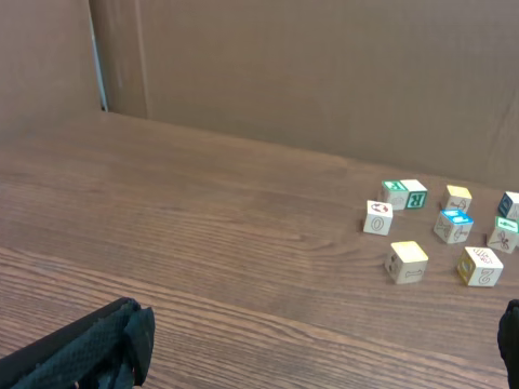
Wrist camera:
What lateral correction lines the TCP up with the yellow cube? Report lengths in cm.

9.5 centimeters to the right

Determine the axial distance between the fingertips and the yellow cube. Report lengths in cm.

21.3 centimeters

